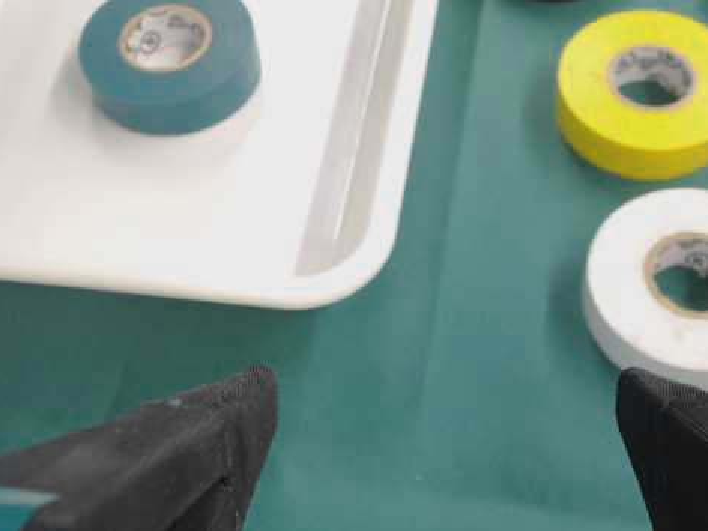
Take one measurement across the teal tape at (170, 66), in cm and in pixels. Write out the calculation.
True size ~ 7.1 cm
Opposite edges: (81, 66), (259, 66)
Size in the image = 259 - 81 = 178 px
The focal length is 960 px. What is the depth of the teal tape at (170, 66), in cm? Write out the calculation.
Distance from the camera = focal length * true size / size in the image = 960 * 7.1 / 178 = 38.3 cm
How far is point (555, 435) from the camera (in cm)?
33.3
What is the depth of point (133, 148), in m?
0.391
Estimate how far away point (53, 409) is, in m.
0.337
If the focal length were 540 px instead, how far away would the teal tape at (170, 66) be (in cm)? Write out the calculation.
Distance from the camera = focal length * true size / size in the image = 540 * 7.1 / 178 = 21.5 cm
